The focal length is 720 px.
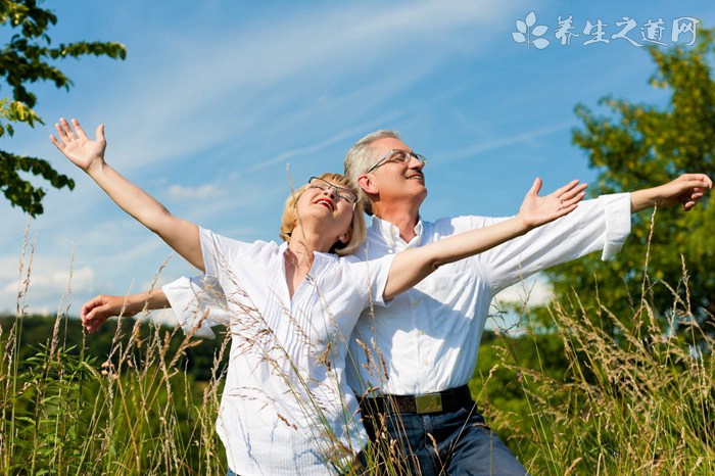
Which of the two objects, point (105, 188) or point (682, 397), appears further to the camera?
point (682, 397)

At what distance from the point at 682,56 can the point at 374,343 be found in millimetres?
15151

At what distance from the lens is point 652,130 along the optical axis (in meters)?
15.4

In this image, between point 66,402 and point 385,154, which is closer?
point 66,402

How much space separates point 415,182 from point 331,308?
0.92 metres

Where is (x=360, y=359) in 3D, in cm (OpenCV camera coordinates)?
(1, 49, 291)

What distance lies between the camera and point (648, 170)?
1485 cm

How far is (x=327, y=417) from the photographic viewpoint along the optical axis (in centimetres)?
255

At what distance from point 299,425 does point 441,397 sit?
624 millimetres

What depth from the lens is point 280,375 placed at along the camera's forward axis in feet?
8.21

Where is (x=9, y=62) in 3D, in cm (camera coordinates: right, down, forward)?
(-429, -216, 881)

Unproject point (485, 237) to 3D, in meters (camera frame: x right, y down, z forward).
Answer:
(0.45, 0.00, 2.53)

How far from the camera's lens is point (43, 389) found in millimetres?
2729

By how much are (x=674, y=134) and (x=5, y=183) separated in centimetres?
1248

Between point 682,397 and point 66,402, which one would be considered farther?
point 682,397

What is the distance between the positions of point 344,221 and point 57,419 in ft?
4.37

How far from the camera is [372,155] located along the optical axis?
3441 mm

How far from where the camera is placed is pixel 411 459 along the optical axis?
2809mm

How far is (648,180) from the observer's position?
1525cm

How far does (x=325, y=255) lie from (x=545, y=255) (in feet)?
3.24

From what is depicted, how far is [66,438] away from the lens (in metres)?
2.79
